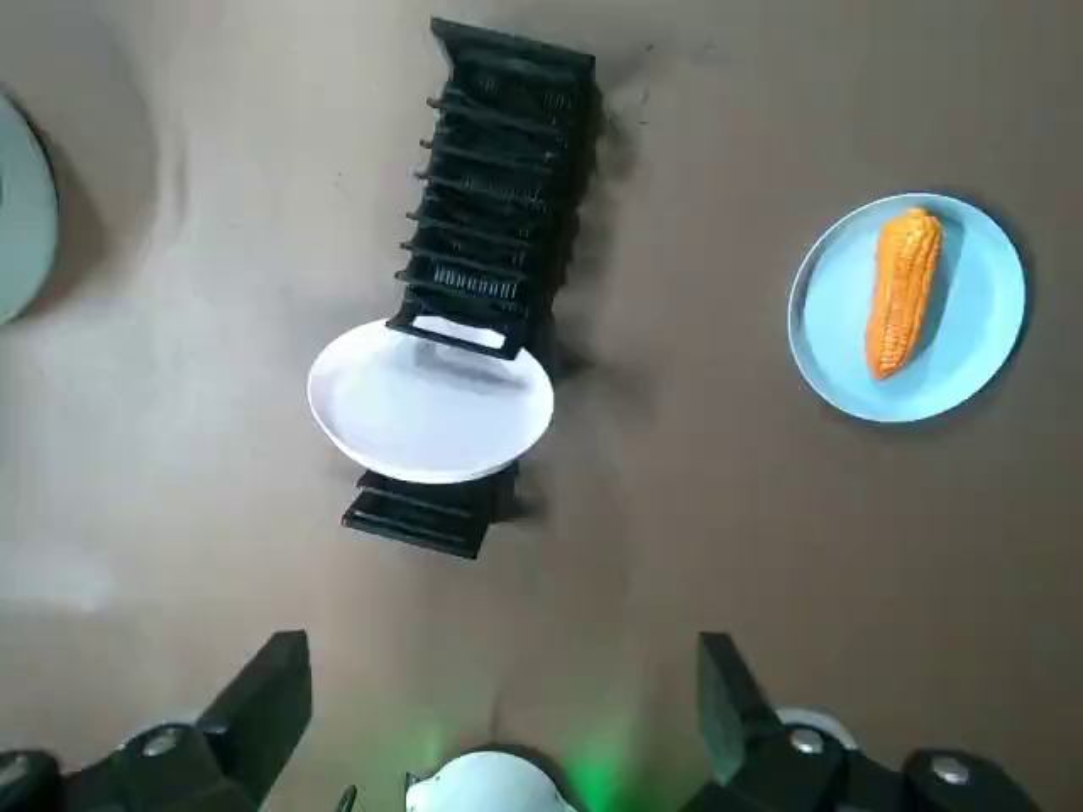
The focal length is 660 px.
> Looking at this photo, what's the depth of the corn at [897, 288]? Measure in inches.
19.9 in from the camera.
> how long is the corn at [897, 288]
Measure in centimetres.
Best guess, 12.8 cm.
